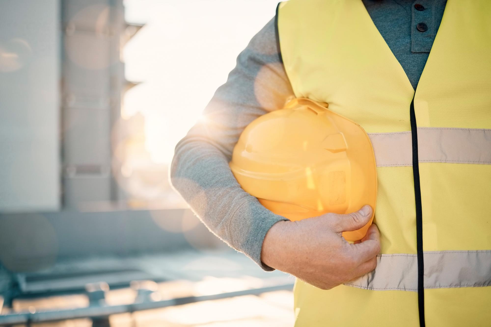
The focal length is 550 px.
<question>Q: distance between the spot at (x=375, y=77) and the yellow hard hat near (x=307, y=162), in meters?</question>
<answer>~0.138 m</answer>
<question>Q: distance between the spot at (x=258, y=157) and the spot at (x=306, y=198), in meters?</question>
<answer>~0.086 m</answer>
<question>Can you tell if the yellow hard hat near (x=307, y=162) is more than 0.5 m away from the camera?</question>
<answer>yes</answer>
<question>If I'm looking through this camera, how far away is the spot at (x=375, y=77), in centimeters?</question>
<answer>~69.7 cm</answer>
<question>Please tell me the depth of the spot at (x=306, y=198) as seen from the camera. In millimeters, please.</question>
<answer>~695 mm</answer>
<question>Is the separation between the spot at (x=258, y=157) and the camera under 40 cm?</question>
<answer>no</answer>
